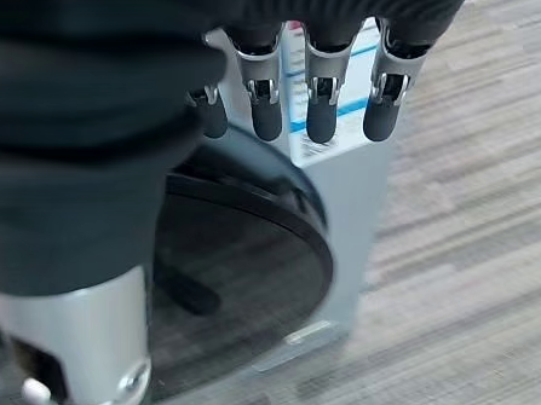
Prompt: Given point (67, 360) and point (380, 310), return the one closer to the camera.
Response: Point (67, 360)

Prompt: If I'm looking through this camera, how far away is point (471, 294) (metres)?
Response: ~0.660 meters

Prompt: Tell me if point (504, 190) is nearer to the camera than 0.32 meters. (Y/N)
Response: N

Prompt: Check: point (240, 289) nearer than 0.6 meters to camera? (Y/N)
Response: Y

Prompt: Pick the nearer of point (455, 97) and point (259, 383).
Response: Point (259, 383)

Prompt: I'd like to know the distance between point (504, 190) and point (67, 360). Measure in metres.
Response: ~0.879 meters

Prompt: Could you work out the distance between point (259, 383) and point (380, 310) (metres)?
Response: ~0.242 meters

